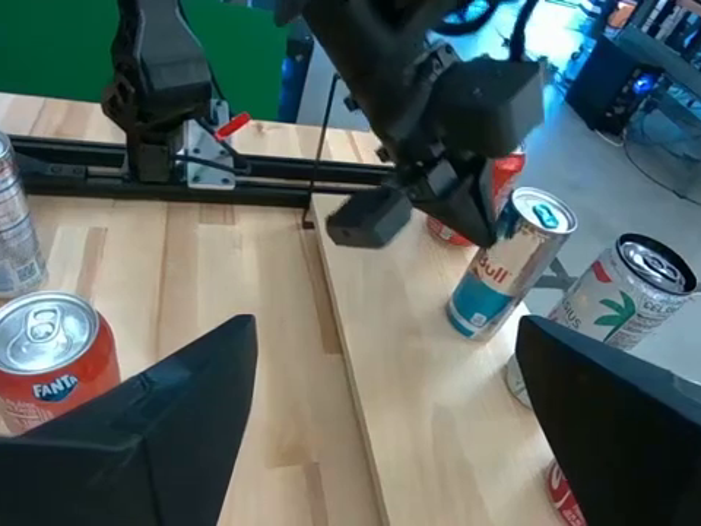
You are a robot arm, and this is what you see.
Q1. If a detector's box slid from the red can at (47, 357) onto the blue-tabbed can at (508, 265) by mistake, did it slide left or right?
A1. right

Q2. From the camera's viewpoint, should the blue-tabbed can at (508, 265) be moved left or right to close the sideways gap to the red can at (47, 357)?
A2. left

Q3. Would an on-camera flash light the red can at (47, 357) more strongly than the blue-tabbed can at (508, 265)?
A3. yes

